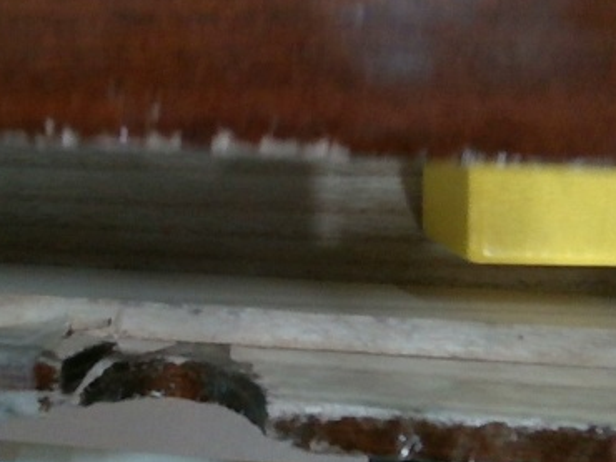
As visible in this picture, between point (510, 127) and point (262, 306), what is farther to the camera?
point (262, 306)

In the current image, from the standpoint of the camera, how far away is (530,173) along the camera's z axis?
16.2cm

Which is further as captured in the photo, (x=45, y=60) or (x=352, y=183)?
(x=352, y=183)

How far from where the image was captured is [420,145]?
0.099 m

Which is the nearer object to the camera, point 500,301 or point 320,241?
point 500,301

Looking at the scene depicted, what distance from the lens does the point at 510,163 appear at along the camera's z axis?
3.97 inches

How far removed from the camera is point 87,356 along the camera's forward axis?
11.4cm

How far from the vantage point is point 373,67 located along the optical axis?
9.7 cm

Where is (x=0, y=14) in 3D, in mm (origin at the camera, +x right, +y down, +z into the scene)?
(-48, -34, 95)

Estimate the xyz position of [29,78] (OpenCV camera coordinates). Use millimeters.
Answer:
(-44, -24, 96)

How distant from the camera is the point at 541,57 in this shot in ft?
0.321

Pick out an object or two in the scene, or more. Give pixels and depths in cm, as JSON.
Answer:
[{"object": "yellow block", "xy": [571, 213], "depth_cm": 16.4}, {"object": "drawer", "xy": [223, 339], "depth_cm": 12.4}]

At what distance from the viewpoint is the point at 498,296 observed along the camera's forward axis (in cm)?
17.3

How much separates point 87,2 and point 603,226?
131 mm

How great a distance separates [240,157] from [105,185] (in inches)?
1.61

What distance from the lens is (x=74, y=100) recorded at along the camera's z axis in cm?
9.6

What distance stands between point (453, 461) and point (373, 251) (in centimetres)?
8.7
